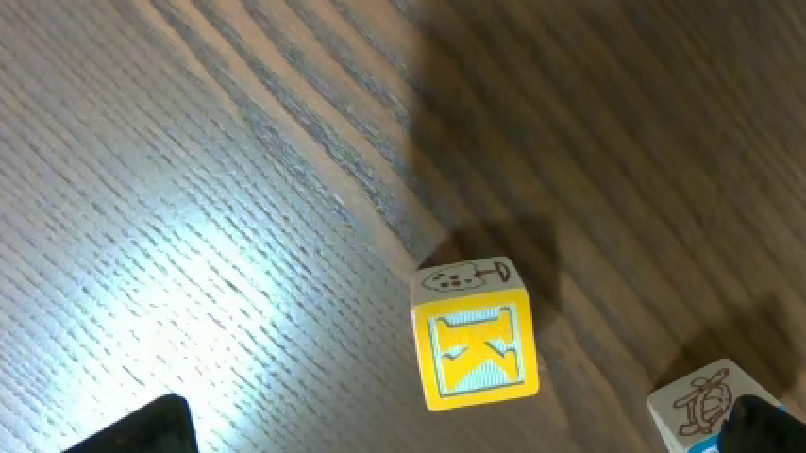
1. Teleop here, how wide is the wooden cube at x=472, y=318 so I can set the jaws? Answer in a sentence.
The wooden cube at x=472, y=318 measures 2.9cm across.
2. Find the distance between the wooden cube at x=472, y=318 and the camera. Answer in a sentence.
Seen from the camera, the wooden cube at x=472, y=318 lies at a depth of 15.4cm.
